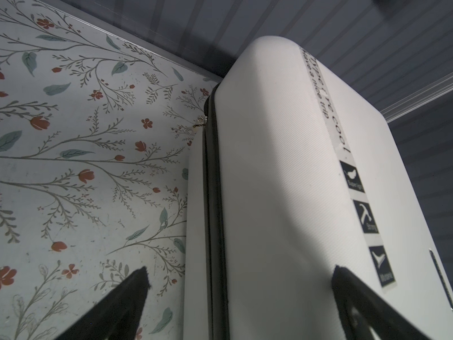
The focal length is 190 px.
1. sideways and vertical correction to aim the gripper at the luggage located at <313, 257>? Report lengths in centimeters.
right 3.9; up 0.6
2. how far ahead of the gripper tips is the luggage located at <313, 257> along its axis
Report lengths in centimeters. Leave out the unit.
0.7
